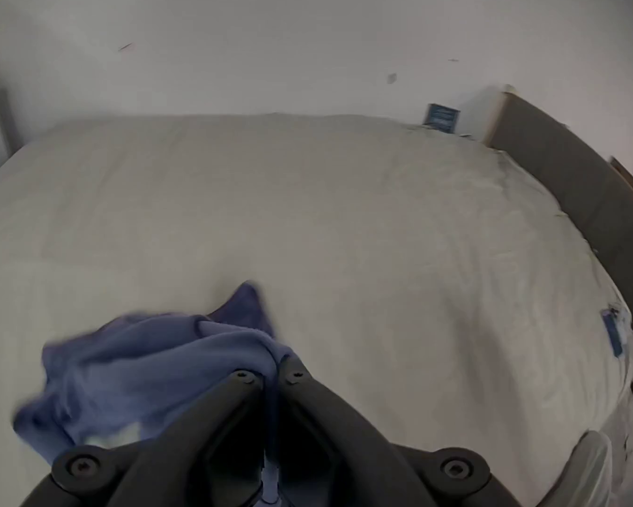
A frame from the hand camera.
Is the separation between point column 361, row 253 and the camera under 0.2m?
no
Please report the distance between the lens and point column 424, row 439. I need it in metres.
The camera sees point column 424, row 439 at a depth of 0.258m.
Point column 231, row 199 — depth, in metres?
From the viewpoint of this photo, point column 231, row 199 is 0.461m away.
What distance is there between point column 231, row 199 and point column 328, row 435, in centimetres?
As the crow flies, point column 231, row 199 to point column 328, row 435 is 45.4cm.
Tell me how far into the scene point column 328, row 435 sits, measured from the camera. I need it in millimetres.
Measured from the camera, point column 328, row 435 is 62mm away.
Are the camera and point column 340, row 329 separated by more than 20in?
no
